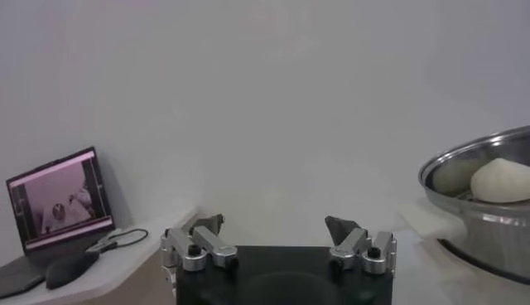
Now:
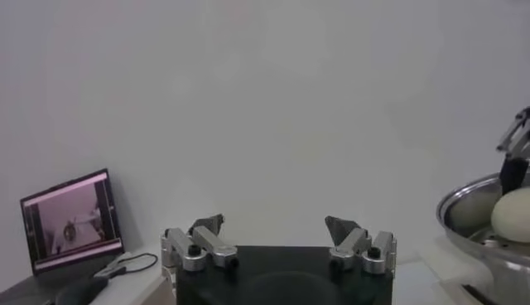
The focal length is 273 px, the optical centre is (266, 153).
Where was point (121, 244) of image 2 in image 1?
[111, 222]
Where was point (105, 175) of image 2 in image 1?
[92, 153]
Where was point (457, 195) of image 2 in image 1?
[440, 160]
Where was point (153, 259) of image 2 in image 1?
[144, 233]
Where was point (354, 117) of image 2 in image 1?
[341, 89]
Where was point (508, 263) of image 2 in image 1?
[483, 216]
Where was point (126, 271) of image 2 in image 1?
[117, 245]
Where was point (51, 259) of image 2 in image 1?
[42, 239]
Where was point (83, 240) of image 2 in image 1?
[73, 219]
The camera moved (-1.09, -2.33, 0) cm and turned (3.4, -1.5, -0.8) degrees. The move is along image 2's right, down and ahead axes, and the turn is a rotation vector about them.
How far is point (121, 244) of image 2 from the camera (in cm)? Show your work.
Match in image 1: (111, 222)
Lens distortion: small
Corrected for the turn = (111, 222) rotated by (-3.4, 1.5, 0.8) degrees = (117, 236)
Shift in y = 236 - 244 = -8 px, too small to triangulate
Depth ≈ 75.3 cm
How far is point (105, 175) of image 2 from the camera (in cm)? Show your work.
Match in image 1: (92, 153)
Lens distortion: small
Corrected for the turn = (92, 153) rotated by (-3.4, 1.5, 0.8) degrees = (102, 167)
Shift in y = 167 - 175 = -8 px, too small to triangulate
Depth ≈ 76.8 cm
